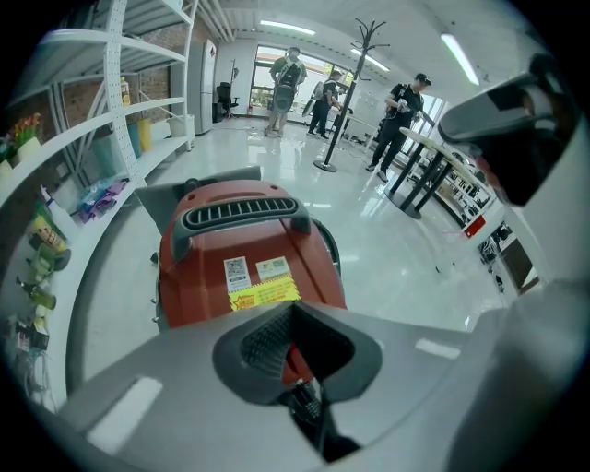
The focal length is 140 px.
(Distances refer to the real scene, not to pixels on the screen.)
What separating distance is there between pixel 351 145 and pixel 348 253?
4.10 metres

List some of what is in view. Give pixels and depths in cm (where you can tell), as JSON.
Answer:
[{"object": "vacuum cleaner", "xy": [241, 254], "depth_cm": 14.1}, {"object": "distant coat stand", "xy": [347, 103]}]

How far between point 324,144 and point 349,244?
2.63 meters

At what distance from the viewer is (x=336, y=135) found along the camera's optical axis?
1.24 meters

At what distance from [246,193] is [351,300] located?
1.937 ft

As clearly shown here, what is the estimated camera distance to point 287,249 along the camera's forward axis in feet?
0.50

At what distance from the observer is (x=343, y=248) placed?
736 mm

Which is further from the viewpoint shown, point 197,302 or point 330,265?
point 330,265

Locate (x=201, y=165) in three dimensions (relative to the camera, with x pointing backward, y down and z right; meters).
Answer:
(-1.041, -0.668, -0.837)

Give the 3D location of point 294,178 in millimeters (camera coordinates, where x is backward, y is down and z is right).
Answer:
(-1149, -527, 5)

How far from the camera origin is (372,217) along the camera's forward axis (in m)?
1.03

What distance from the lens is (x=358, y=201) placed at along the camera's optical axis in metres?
1.14

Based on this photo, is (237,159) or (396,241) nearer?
(396,241)

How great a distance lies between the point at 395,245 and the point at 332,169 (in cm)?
109.3

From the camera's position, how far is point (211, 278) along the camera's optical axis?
12.4cm

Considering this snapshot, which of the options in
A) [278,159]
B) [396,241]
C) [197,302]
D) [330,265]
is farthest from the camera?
[278,159]

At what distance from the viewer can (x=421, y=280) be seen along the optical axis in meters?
0.71

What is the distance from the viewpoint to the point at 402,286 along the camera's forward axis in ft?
2.14
